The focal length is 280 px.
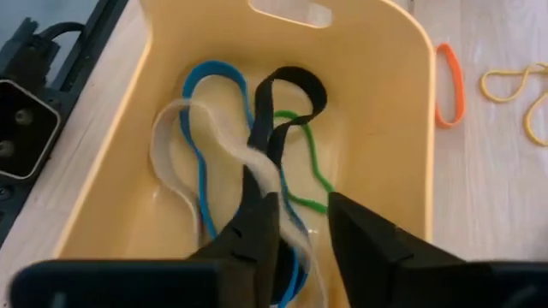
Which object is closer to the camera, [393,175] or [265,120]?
[393,175]

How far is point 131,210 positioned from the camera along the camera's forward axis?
6.12 inches

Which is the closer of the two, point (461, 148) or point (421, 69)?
point (421, 69)

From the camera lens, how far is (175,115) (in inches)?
6.82

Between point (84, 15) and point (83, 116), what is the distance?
0.082m

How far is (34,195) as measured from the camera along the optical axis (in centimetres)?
15.9

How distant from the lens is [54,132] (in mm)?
162

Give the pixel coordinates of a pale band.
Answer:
[162,152]

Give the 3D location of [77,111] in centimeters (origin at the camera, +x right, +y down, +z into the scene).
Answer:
(-12.8, -2.8, 17.8)

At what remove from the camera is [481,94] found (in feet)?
0.752

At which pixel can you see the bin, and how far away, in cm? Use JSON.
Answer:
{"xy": [394, 129], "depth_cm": 14.4}

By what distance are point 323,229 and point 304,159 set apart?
0.154ft

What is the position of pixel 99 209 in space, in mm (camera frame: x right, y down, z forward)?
(-82, 25, 128)

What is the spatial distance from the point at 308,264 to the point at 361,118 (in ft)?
0.320

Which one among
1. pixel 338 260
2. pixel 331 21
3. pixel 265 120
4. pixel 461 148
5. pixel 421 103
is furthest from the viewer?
pixel 461 148

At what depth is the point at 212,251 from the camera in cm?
6.2

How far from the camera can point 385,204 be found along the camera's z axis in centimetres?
13.2

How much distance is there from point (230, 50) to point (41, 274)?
0.164 m

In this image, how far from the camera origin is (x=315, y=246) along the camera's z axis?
0.171 meters
